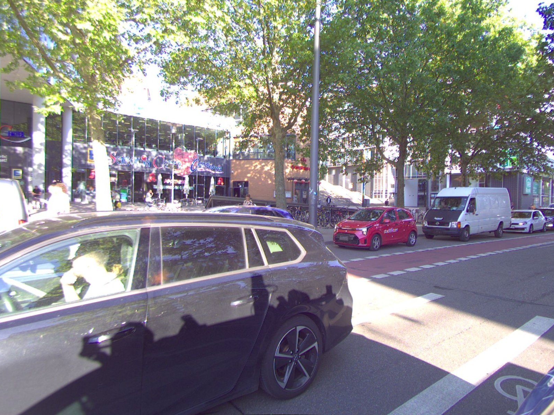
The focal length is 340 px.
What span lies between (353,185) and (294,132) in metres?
62.2

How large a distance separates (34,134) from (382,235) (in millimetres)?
27908

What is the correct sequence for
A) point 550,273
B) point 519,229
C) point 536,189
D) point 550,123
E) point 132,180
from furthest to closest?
point 536,189 > point 132,180 > point 550,123 > point 519,229 > point 550,273

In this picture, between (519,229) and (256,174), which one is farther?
(256,174)

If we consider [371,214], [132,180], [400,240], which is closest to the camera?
[400,240]

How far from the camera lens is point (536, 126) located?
25429 mm

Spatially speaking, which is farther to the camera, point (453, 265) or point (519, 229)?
point (519, 229)

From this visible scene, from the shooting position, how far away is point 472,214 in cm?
1546

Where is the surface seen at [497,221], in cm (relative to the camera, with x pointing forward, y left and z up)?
(1727, -1116, -70)

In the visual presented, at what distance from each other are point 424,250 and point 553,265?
11.4 feet

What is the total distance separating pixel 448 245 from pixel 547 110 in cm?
2235

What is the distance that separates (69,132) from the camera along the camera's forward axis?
113 feet

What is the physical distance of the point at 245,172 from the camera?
45.7m

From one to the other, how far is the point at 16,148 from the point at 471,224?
33656mm

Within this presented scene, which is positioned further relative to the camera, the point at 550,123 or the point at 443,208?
the point at 550,123

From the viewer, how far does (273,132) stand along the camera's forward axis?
18.7 metres

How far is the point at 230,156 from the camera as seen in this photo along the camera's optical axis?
4662cm

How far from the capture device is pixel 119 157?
3821 cm

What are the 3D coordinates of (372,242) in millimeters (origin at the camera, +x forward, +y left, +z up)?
(11394, -3150, -1108)

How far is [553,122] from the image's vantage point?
26830 millimetres

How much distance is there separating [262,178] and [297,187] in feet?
15.8

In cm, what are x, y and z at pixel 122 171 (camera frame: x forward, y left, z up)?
(4240, 1904, 427)

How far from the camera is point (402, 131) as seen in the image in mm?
25009
